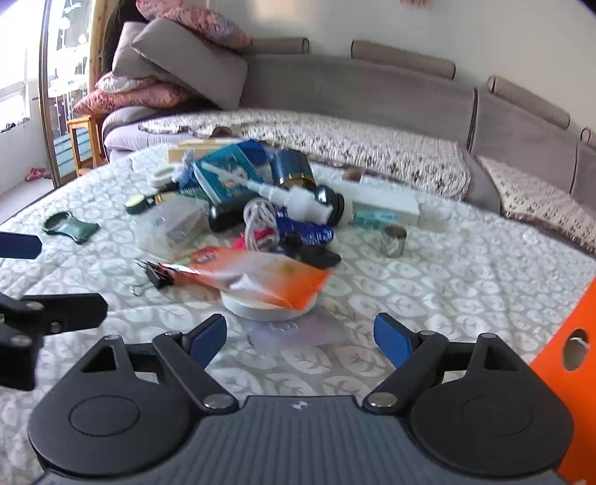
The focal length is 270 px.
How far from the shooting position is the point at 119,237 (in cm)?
23.0

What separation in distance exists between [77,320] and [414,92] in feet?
5.099

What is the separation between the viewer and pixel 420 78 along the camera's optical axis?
1.139 metres

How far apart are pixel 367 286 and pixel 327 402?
15.6cm

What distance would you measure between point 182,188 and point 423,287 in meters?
0.274

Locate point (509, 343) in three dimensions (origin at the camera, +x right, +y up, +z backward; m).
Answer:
(0.157, -0.067, -0.159)

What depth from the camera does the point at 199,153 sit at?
37.3cm

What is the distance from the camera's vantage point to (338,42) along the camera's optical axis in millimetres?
1231

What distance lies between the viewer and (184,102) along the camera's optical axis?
3.895 feet

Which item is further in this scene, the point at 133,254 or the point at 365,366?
the point at 133,254

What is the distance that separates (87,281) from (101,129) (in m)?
1.441

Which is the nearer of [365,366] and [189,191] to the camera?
[365,366]

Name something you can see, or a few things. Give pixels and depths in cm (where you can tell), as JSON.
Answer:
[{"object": "orange box", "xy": [566, 373]}, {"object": "white tape roll", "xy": [268, 310], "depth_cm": 15.5}, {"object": "small glass jar", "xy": [393, 241]}]

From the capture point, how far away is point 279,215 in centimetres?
22.9

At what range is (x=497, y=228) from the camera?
0.315 metres

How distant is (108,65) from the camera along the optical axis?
3.255ft

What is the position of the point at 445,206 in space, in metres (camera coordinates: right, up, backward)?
(0.201, 0.067, -0.349)

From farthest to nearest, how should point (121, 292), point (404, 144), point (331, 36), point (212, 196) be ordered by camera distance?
point (331, 36)
point (404, 144)
point (212, 196)
point (121, 292)
